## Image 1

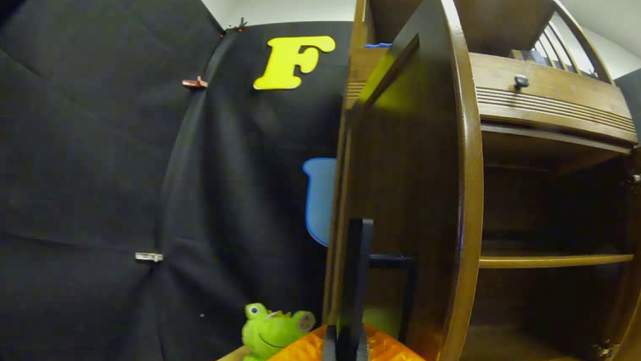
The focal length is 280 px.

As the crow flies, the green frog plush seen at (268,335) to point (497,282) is 66.5cm.
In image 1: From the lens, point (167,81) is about 84.7cm away.
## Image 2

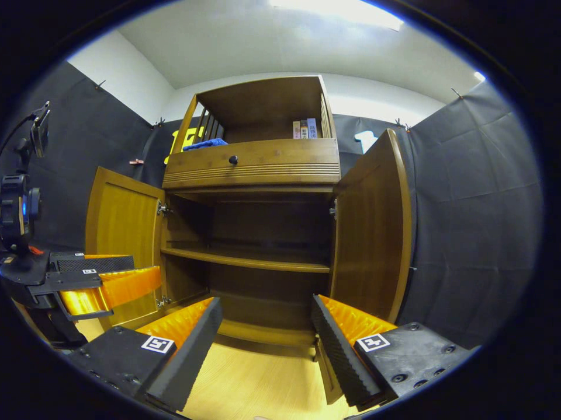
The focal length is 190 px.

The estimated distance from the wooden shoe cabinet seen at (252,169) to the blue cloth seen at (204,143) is 26.3cm.
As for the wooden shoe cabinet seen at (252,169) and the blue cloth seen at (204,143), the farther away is the blue cloth.
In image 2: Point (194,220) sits 75.7cm from the camera.
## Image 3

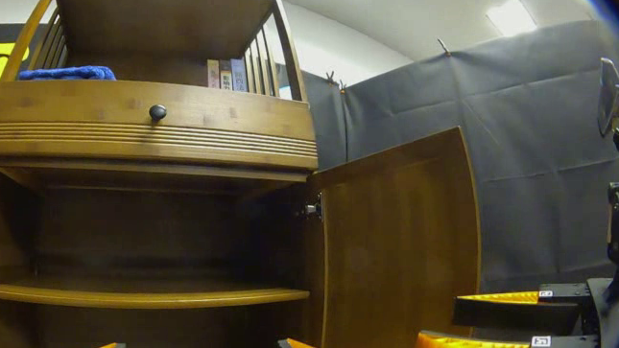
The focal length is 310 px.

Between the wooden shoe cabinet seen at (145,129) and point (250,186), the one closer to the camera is the wooden shoe cabinet seen at (145,129).
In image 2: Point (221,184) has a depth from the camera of 51.1cm.
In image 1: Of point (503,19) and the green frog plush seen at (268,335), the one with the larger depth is point (503,19).
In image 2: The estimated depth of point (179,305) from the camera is 58.3cm.
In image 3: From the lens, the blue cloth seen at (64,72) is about 41.1cm away.
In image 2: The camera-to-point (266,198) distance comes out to 65.7cm.
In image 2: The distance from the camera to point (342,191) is 37.8cm.
